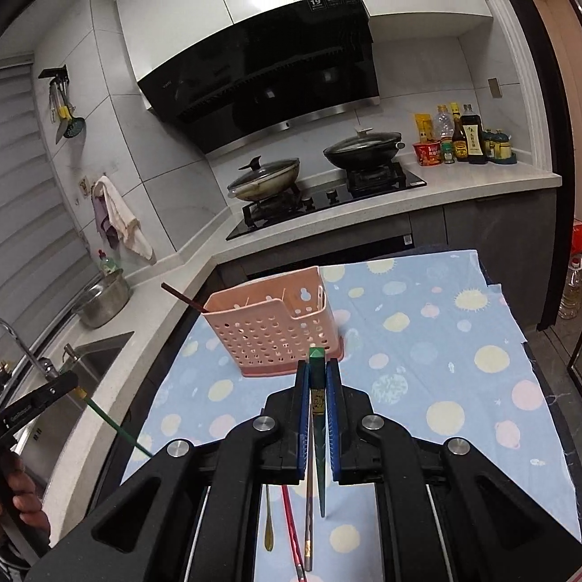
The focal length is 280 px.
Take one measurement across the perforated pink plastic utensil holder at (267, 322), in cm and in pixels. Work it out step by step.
True size ≈ 15.8 cm
Edges: (260, 281), (285, 373)
Apparent size = √((285 − 260)² + (373 − 281)²) = 95 px
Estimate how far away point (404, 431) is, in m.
0.074
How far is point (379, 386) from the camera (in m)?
0.376
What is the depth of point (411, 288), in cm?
53.3
